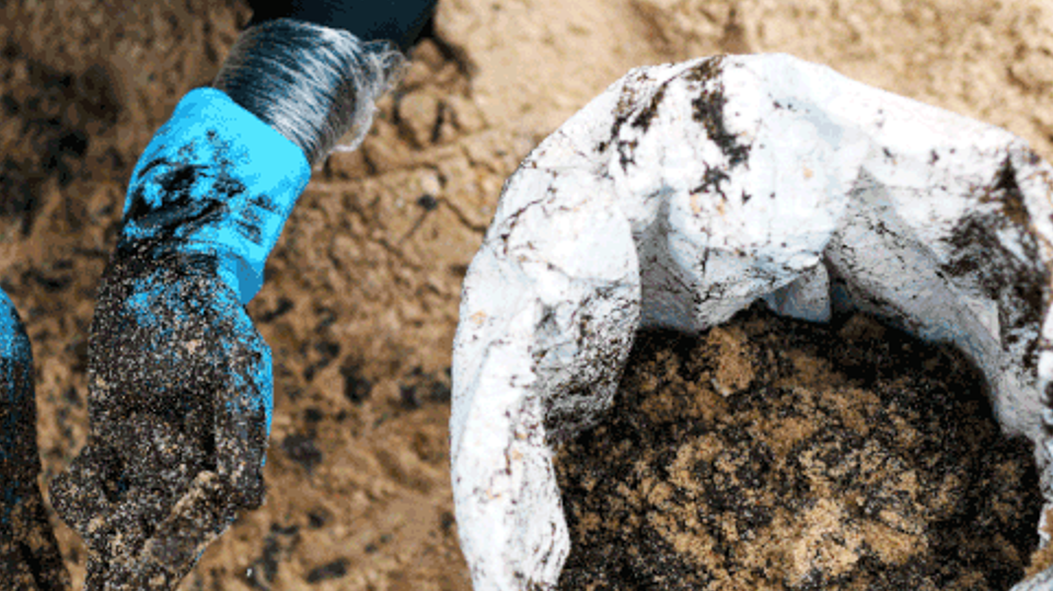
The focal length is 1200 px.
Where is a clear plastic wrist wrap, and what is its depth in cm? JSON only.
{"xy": [311, 82], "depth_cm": 56.9}
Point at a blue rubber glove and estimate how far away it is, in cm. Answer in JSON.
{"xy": [180, 360], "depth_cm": 52.1}
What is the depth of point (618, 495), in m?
0.530
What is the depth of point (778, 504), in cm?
50.4
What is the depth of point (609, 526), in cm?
52.8
